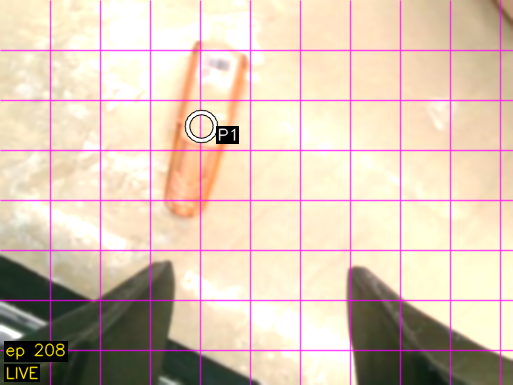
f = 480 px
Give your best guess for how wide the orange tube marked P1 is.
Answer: 2.5 cm
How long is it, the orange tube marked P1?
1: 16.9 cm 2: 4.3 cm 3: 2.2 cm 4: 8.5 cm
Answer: 4
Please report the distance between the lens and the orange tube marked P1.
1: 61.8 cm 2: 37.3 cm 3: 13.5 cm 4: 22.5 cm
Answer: 4
